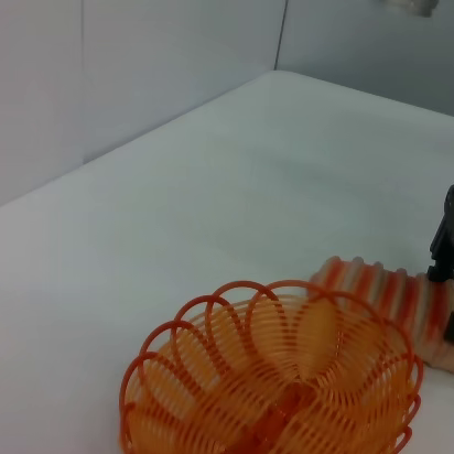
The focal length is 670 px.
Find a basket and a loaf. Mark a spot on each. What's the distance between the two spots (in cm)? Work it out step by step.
Basket: pixel (271, 407), depth ≈ 35.5 cm
Loaf: pixel (418, 303), depth ≈ 41.7 cm
Difference across the image ≈ 10.8 cm
Depth difference = 41.7 - 35.5 = 6.2 cm
Total distance = √(difference across the image² + depth difference²) = √(10.8² + 6.2²) = 12.5 cm
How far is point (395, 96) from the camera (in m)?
0.832
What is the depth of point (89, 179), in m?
0.566
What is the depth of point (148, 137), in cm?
65.0
